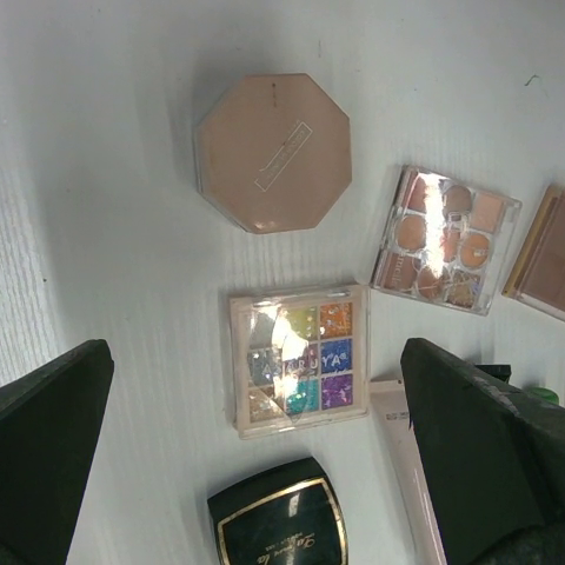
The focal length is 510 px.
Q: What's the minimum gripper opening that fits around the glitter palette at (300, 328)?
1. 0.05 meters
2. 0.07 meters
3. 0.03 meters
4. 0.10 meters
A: 2
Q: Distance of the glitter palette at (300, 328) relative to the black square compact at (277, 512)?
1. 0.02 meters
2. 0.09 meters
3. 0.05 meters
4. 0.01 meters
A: 2
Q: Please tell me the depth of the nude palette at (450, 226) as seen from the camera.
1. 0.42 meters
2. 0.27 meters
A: 2
